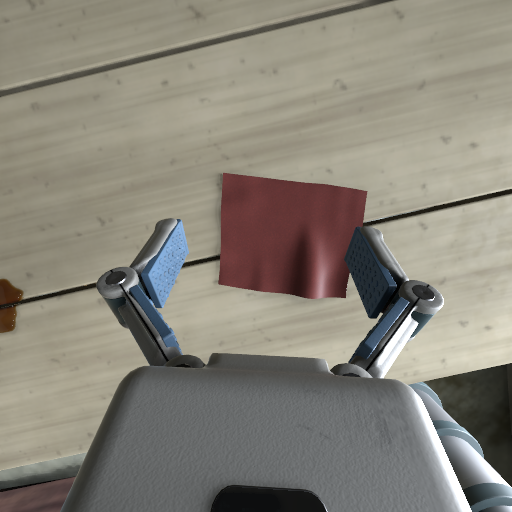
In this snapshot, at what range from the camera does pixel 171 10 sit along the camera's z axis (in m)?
0.210

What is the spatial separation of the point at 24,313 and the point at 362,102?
41.6 cm

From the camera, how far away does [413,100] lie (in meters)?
0.223

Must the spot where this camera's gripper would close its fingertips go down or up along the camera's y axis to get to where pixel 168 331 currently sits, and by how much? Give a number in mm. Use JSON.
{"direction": "down", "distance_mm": 35}

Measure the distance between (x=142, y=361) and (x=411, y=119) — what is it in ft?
1.253

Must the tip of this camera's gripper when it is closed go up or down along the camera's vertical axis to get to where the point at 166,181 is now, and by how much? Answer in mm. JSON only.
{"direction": "up", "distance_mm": 65}

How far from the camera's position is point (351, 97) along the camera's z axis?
222mm

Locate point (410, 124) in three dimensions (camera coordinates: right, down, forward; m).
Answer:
(0.153, -0.130, 0.227)

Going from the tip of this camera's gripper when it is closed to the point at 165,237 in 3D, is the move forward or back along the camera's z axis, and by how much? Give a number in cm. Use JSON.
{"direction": "back", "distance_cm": 2.1}

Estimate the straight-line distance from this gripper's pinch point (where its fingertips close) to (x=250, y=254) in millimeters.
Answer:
108

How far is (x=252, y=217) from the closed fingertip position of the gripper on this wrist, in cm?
10.6

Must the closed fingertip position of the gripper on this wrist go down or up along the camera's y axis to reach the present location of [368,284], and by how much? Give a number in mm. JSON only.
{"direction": "down", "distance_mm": 24}

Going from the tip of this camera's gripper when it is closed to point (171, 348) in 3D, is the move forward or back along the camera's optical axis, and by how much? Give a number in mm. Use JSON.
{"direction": "back", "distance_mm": 58}

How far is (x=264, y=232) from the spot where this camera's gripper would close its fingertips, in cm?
10.5

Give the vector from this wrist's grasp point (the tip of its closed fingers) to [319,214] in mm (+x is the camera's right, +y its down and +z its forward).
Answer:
(59, -33, 102)

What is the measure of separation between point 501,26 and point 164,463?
1.293ft

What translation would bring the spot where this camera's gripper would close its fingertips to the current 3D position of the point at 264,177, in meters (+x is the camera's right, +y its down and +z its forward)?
(0.002, -0.070, 0.096)

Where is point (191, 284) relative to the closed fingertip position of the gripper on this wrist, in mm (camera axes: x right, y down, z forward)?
(-76, 41, 112)

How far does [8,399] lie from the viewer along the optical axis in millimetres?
265

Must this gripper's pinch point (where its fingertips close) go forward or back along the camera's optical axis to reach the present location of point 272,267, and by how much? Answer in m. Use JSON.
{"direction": "forward", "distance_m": 0.109}
